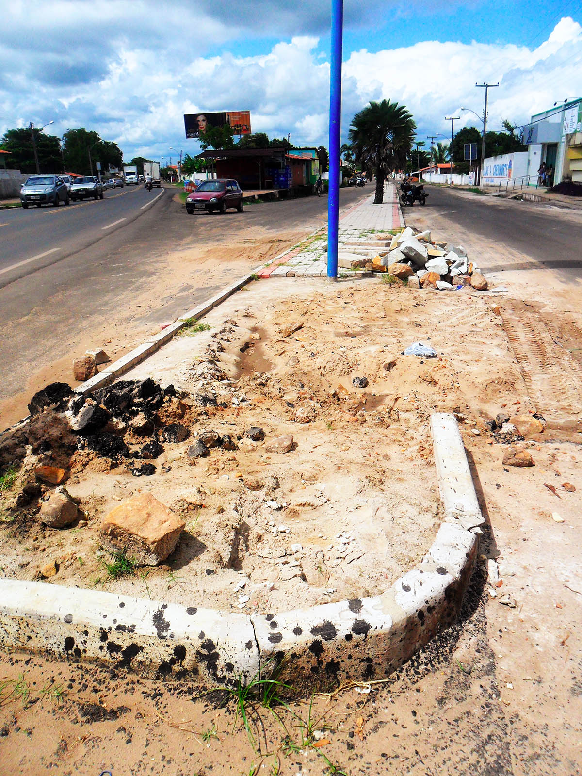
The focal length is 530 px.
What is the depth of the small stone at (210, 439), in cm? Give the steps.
Edge pixels: (198, 439), (221, 439)
Physical size ≈ 15.4 cm
Size in pixels = 221 - 198 = 23 px
Distance from the camera = focal length * physical size / size in pixels = 530 * 15.4 / 23 = 354.9 cm
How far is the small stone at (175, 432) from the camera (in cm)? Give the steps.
Edge pixels: (162, 433), (189, 433)
Physical size ≈ 18.8 cm
Size in pixels = 189 - 162 = 27 px
Distance from the camera = focal length * physical size / size in pixels = 530 * 18.8 / 27 = 369.0 cm
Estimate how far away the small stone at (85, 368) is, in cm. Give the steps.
Edge pixels: (85, 355), (85, 381)
Physical size ≈ 24.2 cm
Size in pixels = 381 - 355 = 26 px
Distance from the camera = focal length * physical size / size in pixels = 530 * 24.2 / 26 = 493.3 cm
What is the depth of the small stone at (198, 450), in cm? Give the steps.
Edge pixels: (186, 452), (209, 452)
Physical size ≈ 15.0 cm
Size in pixels = 209 - 186 = 23 px
Distance from the camera = focal length * physical size / size in pixels = 530 * 15.0 / 23 = 345.7 cm
